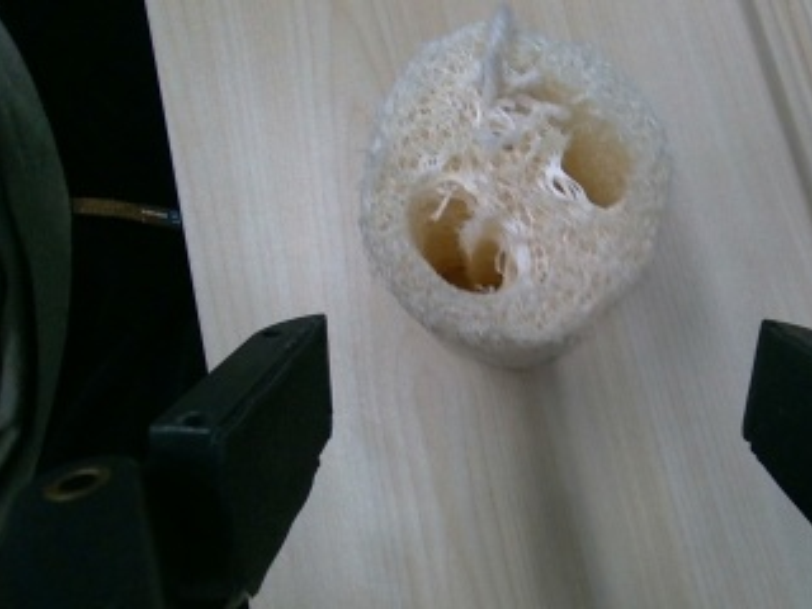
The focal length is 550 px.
Question: What's the actual width across the loofah? Tell me briefly.
Answer: About 5.9 cm, judging by the image.

